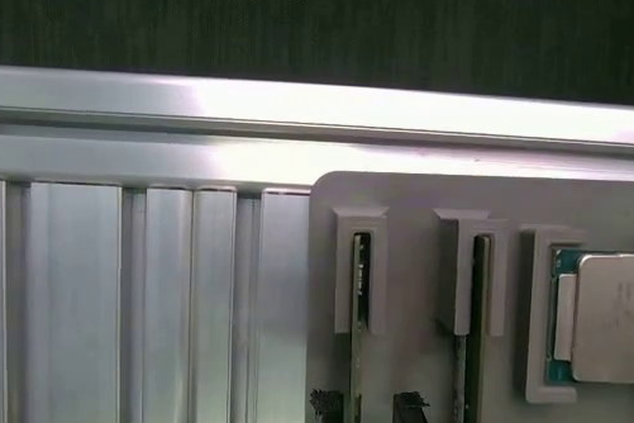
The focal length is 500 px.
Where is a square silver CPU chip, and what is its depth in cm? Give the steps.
Position in the image: (632, 302)
Endpoints: (627, 382), (633, 254)
Size in the image = sqrt((633 - 627)^2 + (382 - 254)^2) = 128 px
Actual size: about 4.2 cm
Depth = focal length * actual size / size in the image = 500 * 4.2 / 128 = 16.4 cm
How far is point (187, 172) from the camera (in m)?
0.175
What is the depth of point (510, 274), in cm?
17.0
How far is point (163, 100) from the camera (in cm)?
17.1
